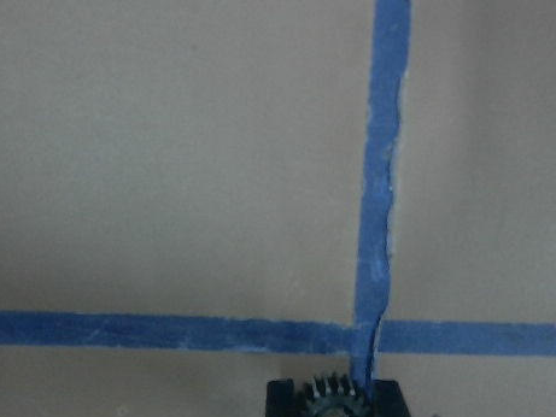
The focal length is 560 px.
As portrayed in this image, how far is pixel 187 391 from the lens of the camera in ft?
0.532

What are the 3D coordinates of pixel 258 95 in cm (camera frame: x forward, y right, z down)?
(15.1, -0.5, -3.0)

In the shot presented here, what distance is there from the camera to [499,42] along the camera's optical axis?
0.150 m

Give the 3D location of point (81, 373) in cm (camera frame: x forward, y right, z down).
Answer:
(16.1, -5.6, 4.7)

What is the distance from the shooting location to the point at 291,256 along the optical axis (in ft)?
0.515

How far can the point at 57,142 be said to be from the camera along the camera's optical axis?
15.2cm

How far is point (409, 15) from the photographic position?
149mm

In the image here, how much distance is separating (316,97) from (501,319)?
8.4 centimetres

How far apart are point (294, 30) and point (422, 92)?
1.50 inches

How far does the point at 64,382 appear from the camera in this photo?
0.161m

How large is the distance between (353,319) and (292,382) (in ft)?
0.081

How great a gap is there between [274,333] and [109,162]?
0.218 feet

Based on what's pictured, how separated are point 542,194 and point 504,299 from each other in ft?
0.104

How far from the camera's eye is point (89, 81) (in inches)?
5.89

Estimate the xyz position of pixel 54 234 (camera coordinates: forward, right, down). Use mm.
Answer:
(155, -61, 7)

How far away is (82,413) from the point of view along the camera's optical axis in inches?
6.40

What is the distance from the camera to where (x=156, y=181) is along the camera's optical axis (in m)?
0.154

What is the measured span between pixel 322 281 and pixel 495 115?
0.066m
